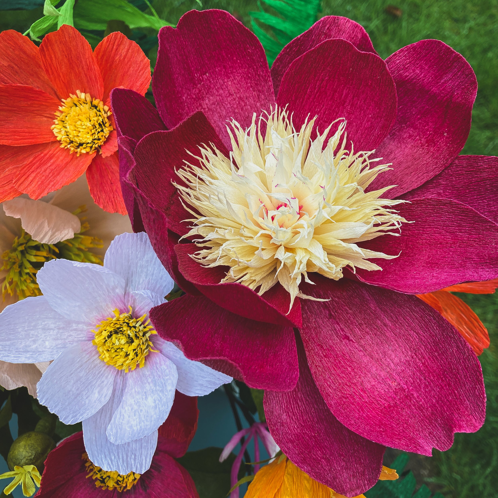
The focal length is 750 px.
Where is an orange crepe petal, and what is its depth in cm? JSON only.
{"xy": [51, 170], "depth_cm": 36.0}
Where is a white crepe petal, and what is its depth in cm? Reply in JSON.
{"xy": [112, 451], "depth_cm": 33.4}
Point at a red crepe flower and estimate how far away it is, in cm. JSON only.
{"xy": [133, 485], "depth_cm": 38.9}
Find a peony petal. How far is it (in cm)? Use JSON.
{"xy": [391, 366], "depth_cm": 33.4}
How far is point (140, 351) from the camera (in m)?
0.344
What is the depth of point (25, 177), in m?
0.351
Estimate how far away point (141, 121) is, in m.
0.340
